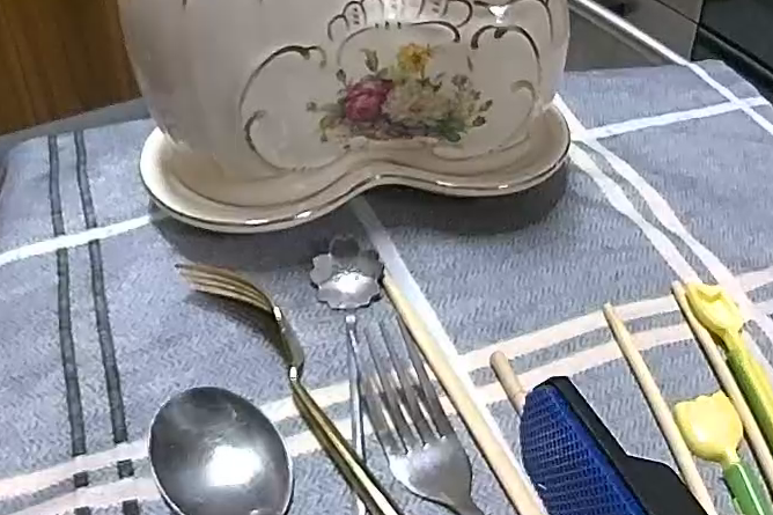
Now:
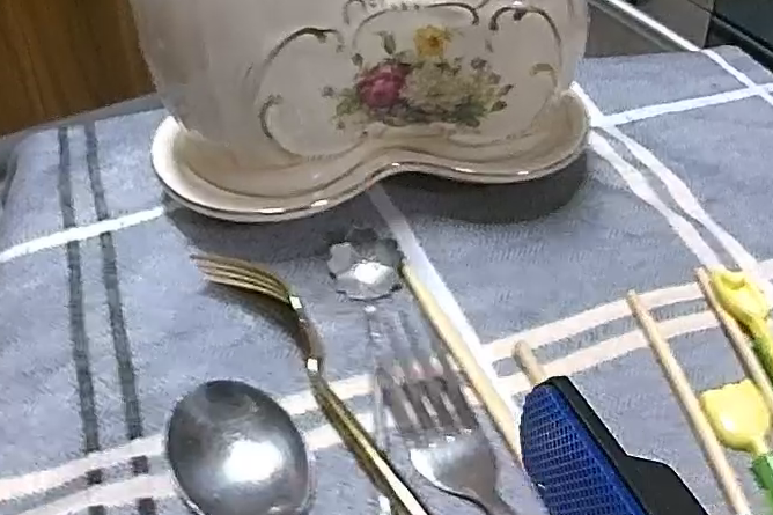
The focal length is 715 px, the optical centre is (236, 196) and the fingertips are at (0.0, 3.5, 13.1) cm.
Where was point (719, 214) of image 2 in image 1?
[696, 227]
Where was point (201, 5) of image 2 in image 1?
[188, 21]
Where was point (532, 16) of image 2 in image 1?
[513, 35]
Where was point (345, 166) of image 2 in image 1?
[328, 178]
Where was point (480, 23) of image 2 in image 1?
[462, 41]
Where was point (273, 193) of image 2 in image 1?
[258, 204]
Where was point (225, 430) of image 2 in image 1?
[207, 435]
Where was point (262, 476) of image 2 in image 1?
[242, 480]
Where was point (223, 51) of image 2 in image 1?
[209, 66]
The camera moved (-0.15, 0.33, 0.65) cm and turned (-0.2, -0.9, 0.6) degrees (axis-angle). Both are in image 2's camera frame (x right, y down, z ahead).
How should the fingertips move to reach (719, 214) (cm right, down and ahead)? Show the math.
Same point in image 1: (696, 227)
Lens distortion: too large to triangulate
Depth ≈ 25.8 cm
Right of the camera ≈ 20.9 cm
Down from the camera ≈ 0.8 cm
From the fingertips = (right, down, depth) - fingertips = (20.9, 0.8, 25.8) - (0.0, 3.5, 13.1) = (20.9, -2.7, 12.7) cm
Would closing now pinch that exact spot? no
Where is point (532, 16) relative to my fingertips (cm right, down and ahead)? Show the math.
Same point in image 1: (513, 35)
Lens distortion: too large to triangulate
Depth ≈ 22.5 cm
Right of the camera ≈ 10.2 cm
Down from the camera ≈ -6.2 cm
From the fingertips = (right, down, depth) - fingertips = (10.2, -6.2, 22.5) - (0.0, 3.5, 13.1) = (10.2, -9.7, 9.4) cm
Would closing now pinch that exact spot? no
